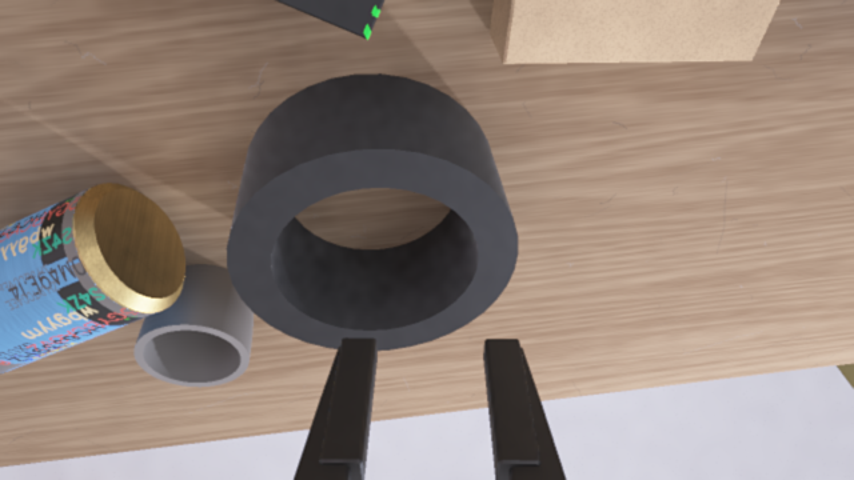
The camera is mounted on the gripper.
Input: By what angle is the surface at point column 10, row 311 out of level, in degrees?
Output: 24
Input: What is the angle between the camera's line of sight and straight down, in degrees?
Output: 45
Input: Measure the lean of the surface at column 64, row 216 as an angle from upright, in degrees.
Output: 11
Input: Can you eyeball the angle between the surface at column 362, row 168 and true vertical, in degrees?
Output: 90
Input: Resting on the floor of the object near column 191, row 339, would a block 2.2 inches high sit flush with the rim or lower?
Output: No
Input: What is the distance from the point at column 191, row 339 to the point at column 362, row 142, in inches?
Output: 6.4
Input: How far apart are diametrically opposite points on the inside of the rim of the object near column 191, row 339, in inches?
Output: 1.6
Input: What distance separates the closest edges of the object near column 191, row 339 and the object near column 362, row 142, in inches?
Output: 1.1
